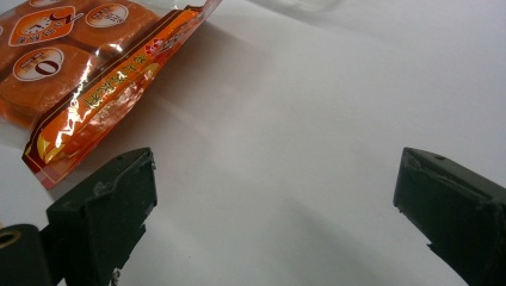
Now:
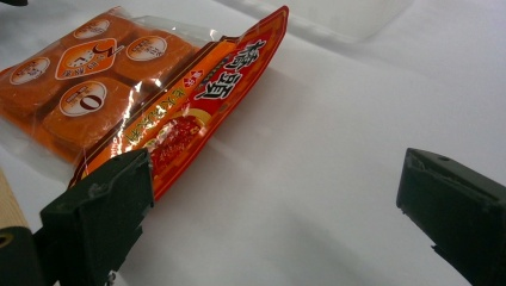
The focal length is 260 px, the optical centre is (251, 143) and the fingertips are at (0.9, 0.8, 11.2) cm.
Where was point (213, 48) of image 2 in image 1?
[176, 16]
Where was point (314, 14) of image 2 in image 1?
out of view
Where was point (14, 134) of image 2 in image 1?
out of view
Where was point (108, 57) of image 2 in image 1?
[66, 24]
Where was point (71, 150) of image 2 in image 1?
[26, 115]
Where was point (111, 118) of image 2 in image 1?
[69, 83]
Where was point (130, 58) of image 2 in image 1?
[90, 25]
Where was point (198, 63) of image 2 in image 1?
[161, 31]
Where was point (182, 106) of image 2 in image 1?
[143, 72]
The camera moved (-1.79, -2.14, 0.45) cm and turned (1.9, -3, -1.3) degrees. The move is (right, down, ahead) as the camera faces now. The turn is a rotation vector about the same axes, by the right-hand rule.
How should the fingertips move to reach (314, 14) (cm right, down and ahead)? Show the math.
In image 1: out of view, so can't triangulate
Depth by eye ≈ 26.8 cm
Right of the camera = (x - centre x) × depth / focal length = (314 - 251) × 26.8 / 260 = 6.5 cm
Down from the camera = (y - centre y) × depth / focal length = (14 - 143) × 26.8 / 260 = -13.3 cm
From the fingertips = (right, down, depth) - fingertips = (6.5, -13.3, 26.8) - (0.9, 0.8, 11.2) = (5.6, -14.1, 15.6) cm
Between the fingers? no
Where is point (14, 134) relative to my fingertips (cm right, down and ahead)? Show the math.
In image 1: out of view, so can't triangulate
Depth by eye ≈ 20.5 cm
Right of the camera ≈ -18.9 cm
Down from the camera ≈ -0.8 cm
From the fingertips = (right, down, depth) - fingertips = (-18.9, -0.8, 20.5) - (0.9, 0.8, 11.2) = (-19.8, -1.6, 9.3) cm
Between the fingers? no
